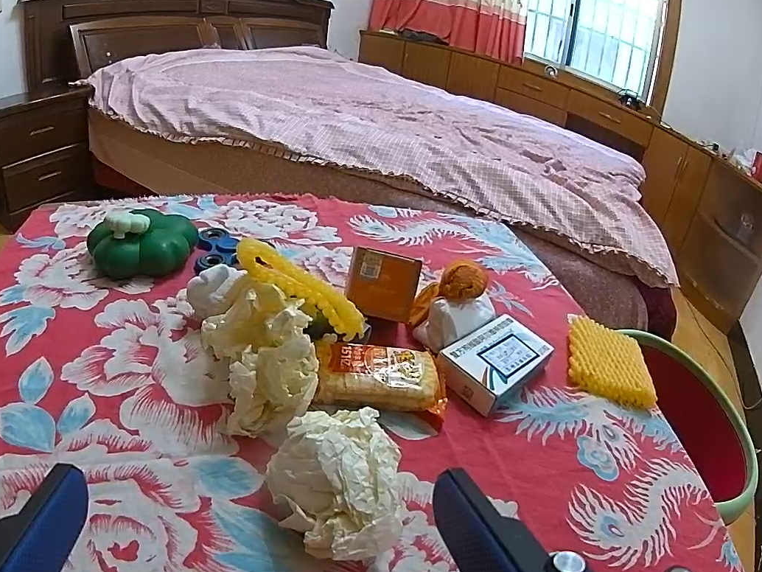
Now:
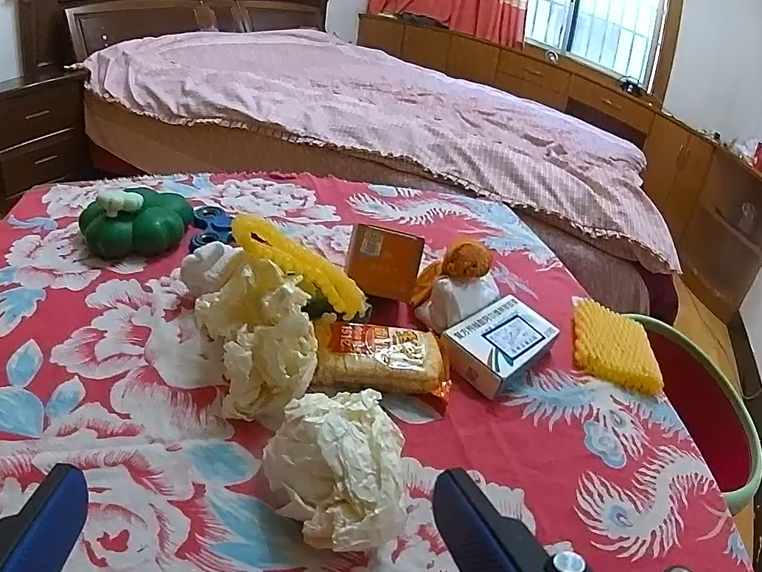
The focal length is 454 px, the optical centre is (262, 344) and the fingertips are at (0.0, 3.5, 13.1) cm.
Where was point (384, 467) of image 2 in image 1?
[380, 481]
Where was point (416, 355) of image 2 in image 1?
[413, 374]
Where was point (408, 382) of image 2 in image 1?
[406, 400]
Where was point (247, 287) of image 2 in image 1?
[251, 310]
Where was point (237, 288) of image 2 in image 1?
[242, 311]
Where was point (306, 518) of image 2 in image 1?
[307, 529]
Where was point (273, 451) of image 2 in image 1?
[275, 466]
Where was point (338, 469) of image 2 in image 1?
[338, 483]
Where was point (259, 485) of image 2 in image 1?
[262, 498]
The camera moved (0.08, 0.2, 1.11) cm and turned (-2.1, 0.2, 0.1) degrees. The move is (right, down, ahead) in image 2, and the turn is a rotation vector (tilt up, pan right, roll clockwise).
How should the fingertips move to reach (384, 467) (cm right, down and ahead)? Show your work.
Same point in image 1: (380, 481)
Lens distortion: small
Corrected for the turn = (380, 481) rotated by (2.1, -0.2, -0.1) degrees = (377, 463)
Shift in x = 377 - 384 = -7 px, too small to triangulate
Depth: about 16.4 cm
Right of the camera: about 4.6 cm
Down from the camera: about 4.7 cm
Offset = (right, down, depth) - fingertips = (4.6, 4.7, 16.4) - (0.0, 3.5, 13.1) = (4.6, 1.2, 3.3) cm
Is that point where the fingertips would close? no
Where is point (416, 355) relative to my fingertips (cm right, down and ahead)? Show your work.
Same point in image 1: (413, 374)
Lens distortion: small
Corrected for the turn = (413, 374) rotated by (2.1, -0.2, -0.1) degrees = (411, 357)
Shift in x = 411 - 416 = -5 px, too small to triangulate
Depth: about 24.0 cm
Right of the camera: about 8.5 cm
Down from the camera: about 0.6 cm
Offset = (right, down, depth) - fingertips = (8.5, 0.6, 24.0) - (0.0, 3.5, 13.1) = (8.5, -2.9, 10.9) cm
Is that point where the fingertips would close? no
